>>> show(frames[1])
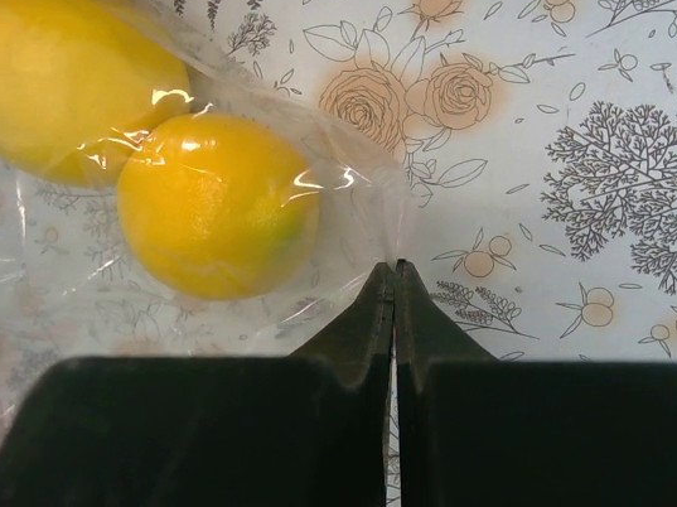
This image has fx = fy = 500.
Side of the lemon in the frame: left.
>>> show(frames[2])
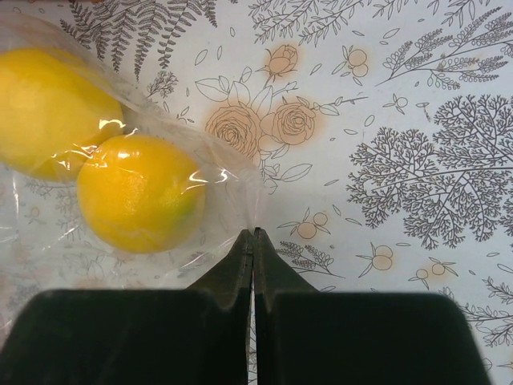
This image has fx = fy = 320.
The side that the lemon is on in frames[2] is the left.
